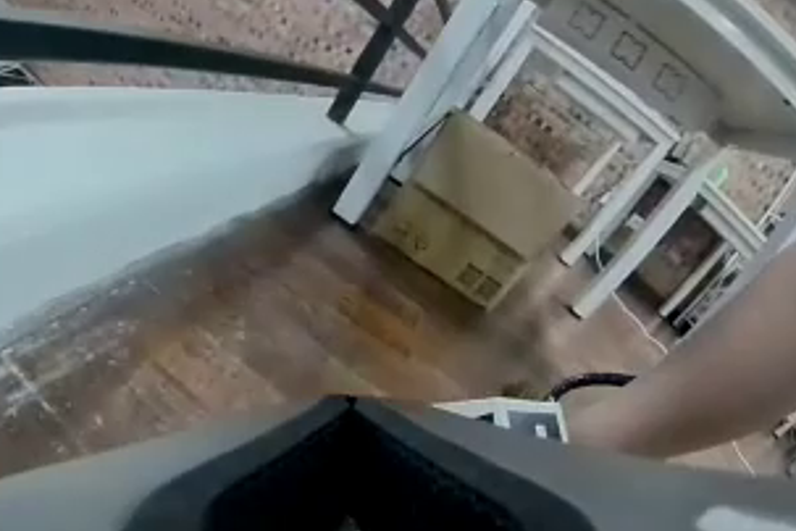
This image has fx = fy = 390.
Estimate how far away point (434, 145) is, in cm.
71.3
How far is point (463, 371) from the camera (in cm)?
57.9
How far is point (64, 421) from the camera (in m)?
0.251
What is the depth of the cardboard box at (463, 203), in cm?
74.1
